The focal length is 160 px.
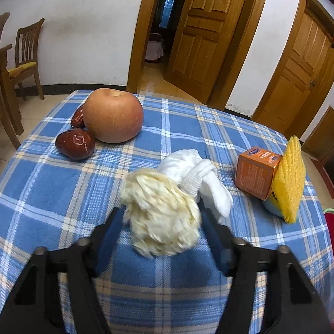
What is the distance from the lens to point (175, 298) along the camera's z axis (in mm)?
94

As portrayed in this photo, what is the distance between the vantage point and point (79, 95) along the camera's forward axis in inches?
10.39

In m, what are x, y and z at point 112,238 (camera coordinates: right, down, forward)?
(-0.034, 0.044, 0.087)

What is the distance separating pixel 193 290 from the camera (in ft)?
0.331

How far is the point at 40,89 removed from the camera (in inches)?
42.53

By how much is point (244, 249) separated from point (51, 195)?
0.169 meters

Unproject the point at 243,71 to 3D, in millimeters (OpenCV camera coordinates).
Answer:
(706, -885, 1144)

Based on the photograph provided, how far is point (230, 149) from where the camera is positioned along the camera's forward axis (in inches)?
9.29

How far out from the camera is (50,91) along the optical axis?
4.069ft

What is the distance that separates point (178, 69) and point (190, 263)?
2.125 m

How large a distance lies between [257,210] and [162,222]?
0.457 ft

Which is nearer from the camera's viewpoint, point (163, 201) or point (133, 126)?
point (163, 201)

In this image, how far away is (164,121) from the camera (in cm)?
24.5

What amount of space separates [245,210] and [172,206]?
0.115m

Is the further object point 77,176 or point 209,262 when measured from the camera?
point 77,176

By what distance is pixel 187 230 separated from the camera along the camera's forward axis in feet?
0.312

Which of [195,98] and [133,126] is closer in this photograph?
[133,126]
